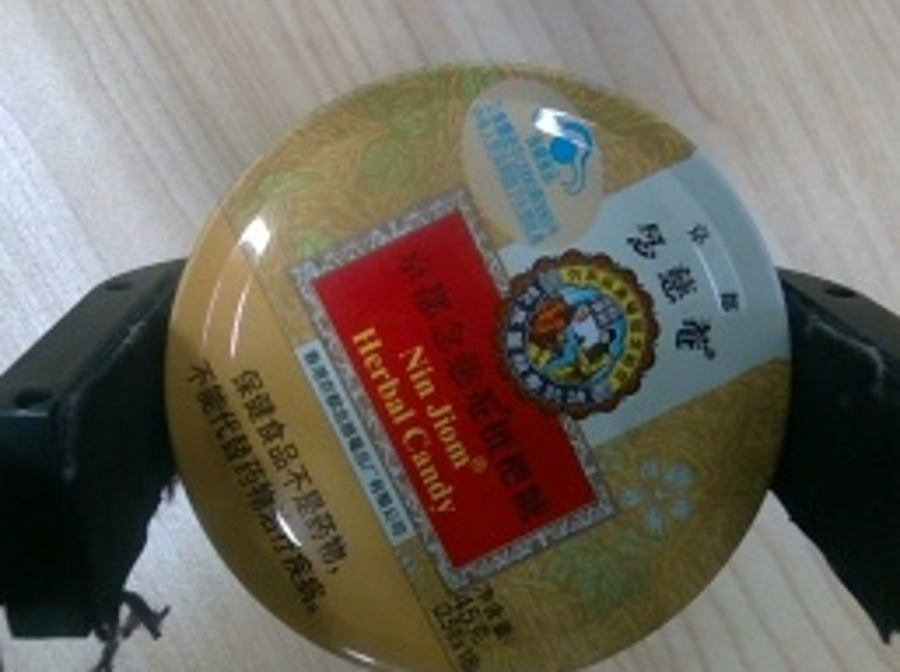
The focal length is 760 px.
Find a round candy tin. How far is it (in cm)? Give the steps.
Pixel: (478, 369)
Opposite edges: (169, 376), (786, 376)
Span in the image = 786 − 169 = 617 px
Physical span ≈ 6.6 cm
Distance = focal length × physical span ÷ span in the image = 760 × 6.6 ÷ 617 = 8.1 cm
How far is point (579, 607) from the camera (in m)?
0.08
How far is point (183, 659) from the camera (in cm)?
17.0
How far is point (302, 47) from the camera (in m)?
0.17
